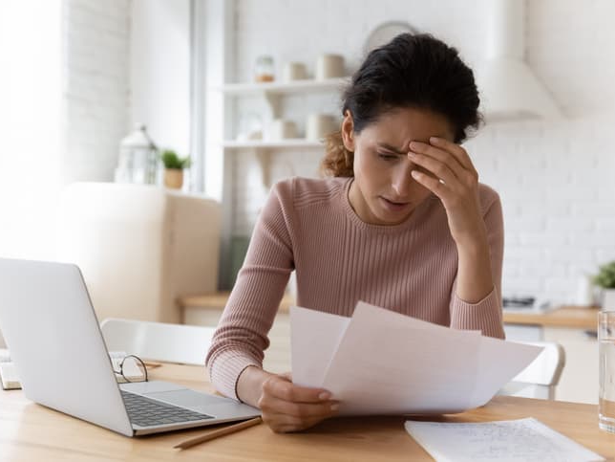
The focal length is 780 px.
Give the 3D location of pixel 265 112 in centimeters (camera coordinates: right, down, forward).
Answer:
(-21, -61, 400)

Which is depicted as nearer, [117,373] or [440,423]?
[440,423]

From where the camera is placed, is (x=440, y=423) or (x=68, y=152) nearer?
(x=440, y=423)

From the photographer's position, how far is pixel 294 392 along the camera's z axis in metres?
1.00

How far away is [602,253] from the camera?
3337 millimetres

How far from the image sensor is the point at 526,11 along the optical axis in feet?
11.3

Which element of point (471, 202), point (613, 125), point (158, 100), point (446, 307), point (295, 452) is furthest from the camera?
point (158, 100)

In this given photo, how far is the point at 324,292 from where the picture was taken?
163cm

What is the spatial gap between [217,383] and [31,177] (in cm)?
240

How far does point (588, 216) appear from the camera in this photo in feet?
11.0

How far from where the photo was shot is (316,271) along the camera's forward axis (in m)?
1.64

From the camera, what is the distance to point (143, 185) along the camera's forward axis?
11.3 feet

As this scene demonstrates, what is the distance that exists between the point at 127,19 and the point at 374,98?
3.01 m

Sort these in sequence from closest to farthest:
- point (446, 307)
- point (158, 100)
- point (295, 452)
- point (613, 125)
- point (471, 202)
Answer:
1. point (295, 452)
2. point (471, 202)
3. point (446, 307)
4. point (613, 125)
5. point (158, 100)

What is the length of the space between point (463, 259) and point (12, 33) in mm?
2653

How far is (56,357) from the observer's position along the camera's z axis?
3.51 feet

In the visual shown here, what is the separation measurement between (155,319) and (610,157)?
6.85 ft

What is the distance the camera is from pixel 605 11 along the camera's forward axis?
3.34 meters

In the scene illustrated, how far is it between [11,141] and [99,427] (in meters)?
2.54

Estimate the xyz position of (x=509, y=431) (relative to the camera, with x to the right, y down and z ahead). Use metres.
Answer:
(0.27, 0.26, 1.02)

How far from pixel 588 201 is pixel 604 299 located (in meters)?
0.51

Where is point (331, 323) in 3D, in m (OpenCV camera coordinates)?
(0.03, 0.11, 0.93)

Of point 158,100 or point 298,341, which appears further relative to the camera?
point 158,100
